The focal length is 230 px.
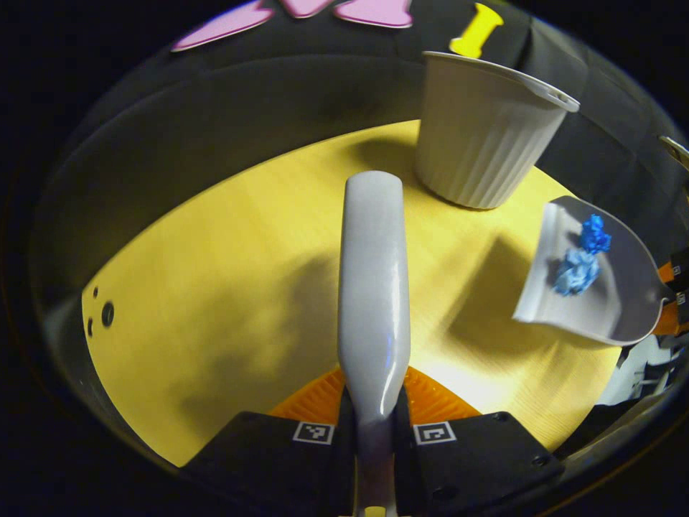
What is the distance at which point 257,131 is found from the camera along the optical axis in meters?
0.326

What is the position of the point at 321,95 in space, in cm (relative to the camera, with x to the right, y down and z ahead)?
(-5.5, -33.7, 31.9)

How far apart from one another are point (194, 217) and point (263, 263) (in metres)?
0.208

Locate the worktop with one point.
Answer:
(217, 286)

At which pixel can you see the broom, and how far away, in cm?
(374,286), 10.9 cm

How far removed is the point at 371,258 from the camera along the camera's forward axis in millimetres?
115

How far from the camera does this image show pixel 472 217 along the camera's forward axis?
0.294 m

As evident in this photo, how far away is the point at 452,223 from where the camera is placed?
28.9 centimetres

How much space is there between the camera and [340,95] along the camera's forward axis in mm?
337

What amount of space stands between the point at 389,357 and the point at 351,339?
0.020 meters

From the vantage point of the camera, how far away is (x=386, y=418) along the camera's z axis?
8.2 cm

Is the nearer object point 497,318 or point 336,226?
point 497,318

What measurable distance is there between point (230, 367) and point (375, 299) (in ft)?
0.702

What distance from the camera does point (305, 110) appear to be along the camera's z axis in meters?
0.340

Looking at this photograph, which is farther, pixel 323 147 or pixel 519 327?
pixel 323 147

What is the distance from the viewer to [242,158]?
368 mm

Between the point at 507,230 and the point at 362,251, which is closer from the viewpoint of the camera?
the point at 362,251

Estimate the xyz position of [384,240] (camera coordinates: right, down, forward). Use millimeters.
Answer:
(21, -10, 118)

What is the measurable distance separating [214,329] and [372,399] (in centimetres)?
23.0
